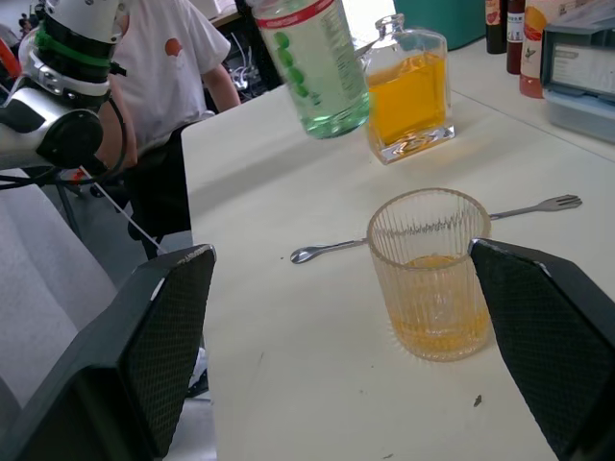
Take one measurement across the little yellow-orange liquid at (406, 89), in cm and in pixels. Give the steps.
True size: about 7.8 cm
Endpoints: (405, 58), (409, 135)
Size in the image = sqrt((409 - 405)^2 + (135 - 58)^2) = 77 px
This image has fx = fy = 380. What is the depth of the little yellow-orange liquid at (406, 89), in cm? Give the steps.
Depth = focal length * true size / size in the image = 380 * 7.8 / 77 = 38.5 cm
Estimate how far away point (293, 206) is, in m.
0.415
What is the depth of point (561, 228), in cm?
29.0
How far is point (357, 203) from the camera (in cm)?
38.9
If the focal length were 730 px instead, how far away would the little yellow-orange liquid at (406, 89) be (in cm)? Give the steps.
Depth = focal length * true size / size in the image = 730 * 7.8 / 77 = 73.9 cm
